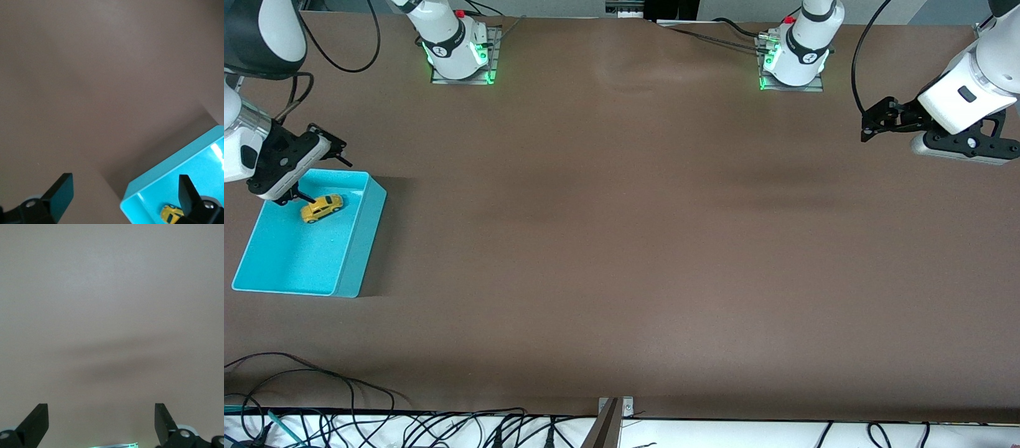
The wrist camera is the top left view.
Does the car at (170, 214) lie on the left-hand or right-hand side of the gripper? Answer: right
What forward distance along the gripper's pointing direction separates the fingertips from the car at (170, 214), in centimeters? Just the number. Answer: 28.1
